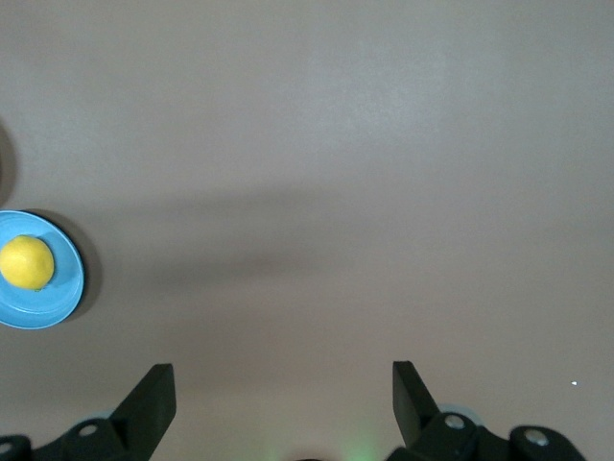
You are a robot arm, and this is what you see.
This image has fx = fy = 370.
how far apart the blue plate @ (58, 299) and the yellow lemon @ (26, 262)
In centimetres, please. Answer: I'd say 8.7 cm.
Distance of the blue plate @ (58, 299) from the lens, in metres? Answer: Estimated at 0.604 m.
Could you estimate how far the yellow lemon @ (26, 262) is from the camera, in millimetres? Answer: Roughly 546 mm.
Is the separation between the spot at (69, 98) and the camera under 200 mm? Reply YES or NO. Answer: NO
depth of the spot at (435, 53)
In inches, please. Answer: It's roughly 20.3 in from the lens.
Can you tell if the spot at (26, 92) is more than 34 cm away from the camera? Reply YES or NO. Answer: YES
